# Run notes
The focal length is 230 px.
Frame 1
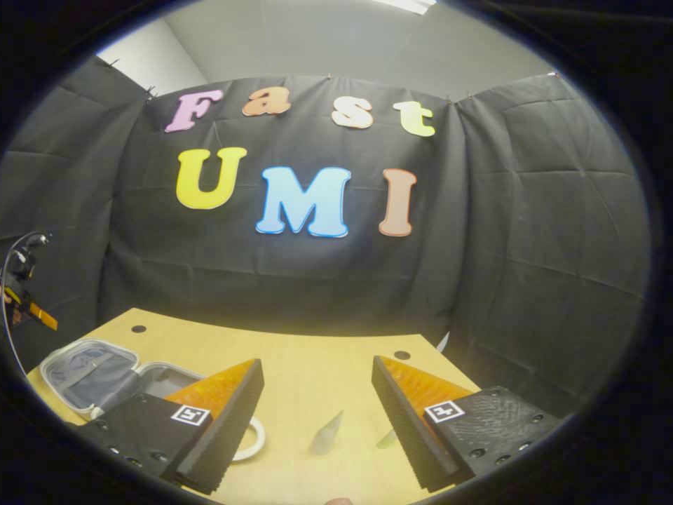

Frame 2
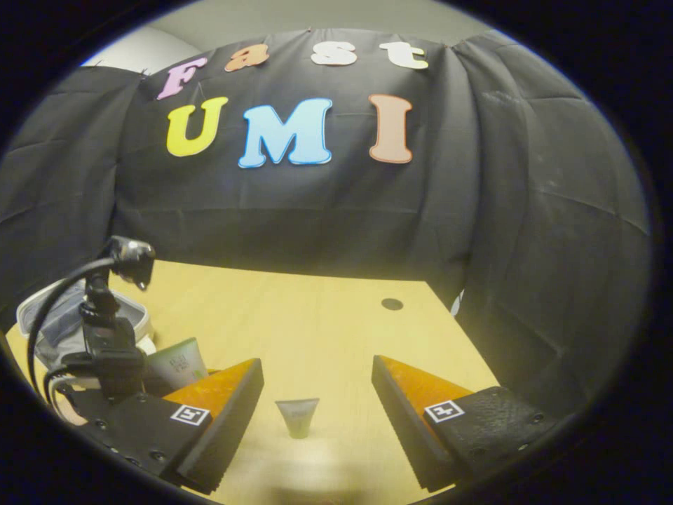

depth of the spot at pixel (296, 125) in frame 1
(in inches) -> 31.7
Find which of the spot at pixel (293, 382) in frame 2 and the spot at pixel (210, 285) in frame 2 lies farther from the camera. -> spot at pixel (210, 285) in frame 2
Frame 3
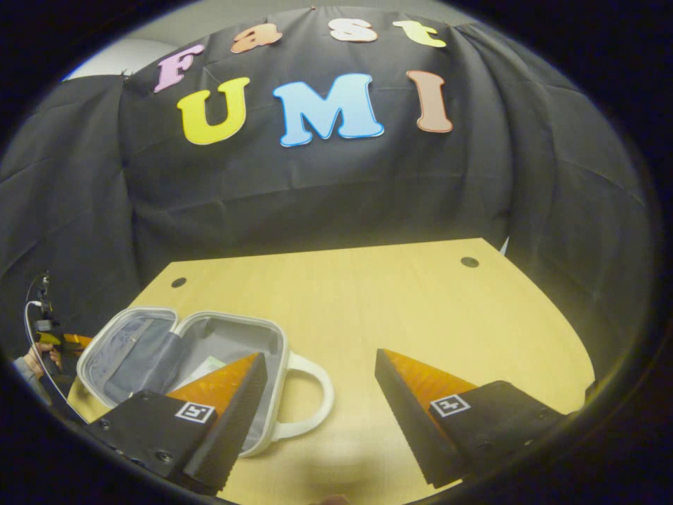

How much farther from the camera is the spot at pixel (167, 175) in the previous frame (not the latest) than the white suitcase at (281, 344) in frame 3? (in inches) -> 15.8
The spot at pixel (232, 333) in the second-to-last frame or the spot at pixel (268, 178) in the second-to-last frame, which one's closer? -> spot at pixel (232, 333) in the second-to-last frame
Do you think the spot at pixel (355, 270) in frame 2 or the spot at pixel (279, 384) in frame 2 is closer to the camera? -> spot at pixel (279, 384) in frame 2
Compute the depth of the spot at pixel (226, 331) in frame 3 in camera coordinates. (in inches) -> 14.5
